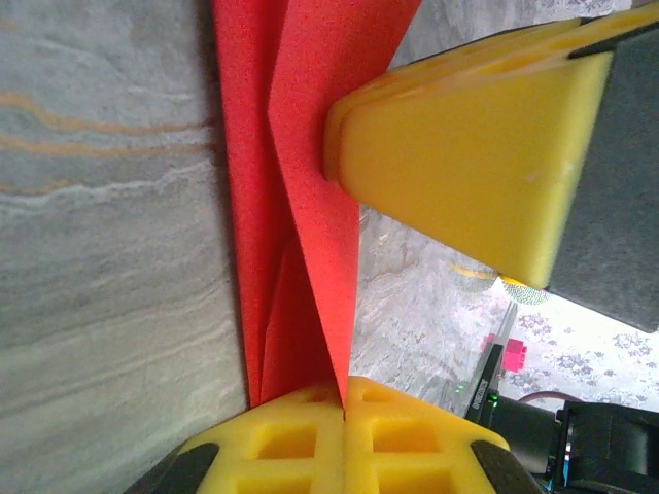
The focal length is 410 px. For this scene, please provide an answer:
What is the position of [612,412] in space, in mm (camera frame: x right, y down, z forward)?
(225, 133, 323)

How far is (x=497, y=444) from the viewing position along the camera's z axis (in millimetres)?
62

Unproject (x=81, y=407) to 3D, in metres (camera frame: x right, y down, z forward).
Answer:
(-0.031, 0.020, 0.049)

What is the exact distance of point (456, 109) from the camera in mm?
61

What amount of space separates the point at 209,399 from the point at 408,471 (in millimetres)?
34

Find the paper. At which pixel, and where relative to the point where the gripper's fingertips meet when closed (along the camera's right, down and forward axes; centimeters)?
(299,206), offset (-0.7, -4.2, -2.2)

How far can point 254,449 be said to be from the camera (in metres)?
0.066

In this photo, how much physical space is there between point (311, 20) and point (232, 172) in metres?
0.029

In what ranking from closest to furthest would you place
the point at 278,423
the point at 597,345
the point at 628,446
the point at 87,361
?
the point at 87,361 → the point at 278,423 → the point at 628,446 → the point at 597,345

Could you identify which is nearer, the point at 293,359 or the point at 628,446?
the point at 293,359

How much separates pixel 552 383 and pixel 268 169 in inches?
29.19

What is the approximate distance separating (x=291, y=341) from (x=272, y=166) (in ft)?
0.113

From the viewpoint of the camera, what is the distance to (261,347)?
0.075 meters

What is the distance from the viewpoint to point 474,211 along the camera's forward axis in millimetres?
64

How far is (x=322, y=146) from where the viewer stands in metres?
0.074

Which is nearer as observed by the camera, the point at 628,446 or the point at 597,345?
the point at 628,446

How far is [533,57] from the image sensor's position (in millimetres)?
65

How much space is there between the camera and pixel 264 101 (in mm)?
62
